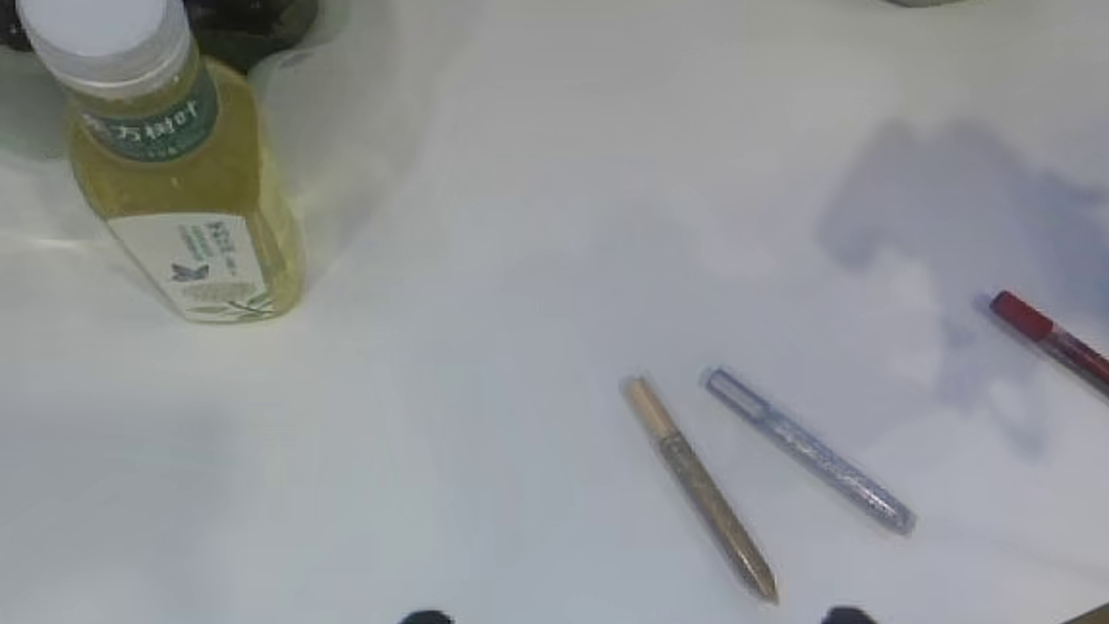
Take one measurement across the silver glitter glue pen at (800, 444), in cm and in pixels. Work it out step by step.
Physical size ≈ 13.1 cm
Edge pixels: (707, 374), (913, 528)
Size in the image = sqrt((913 - 707)^2 + (528 - 374)^2) = 257 px
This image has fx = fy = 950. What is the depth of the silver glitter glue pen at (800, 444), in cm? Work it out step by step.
Depth = focal length * physical size / size in the image = 950 * 13.1 / 257 = 48.4 cm
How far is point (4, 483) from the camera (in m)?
0.411
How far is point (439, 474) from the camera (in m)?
0.449
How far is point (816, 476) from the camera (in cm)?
48.6
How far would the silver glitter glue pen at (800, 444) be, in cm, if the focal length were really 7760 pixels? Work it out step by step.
Depth = focal length * physical size / size in the image = 7760 * 13.1 / 257 = 395.5 cm
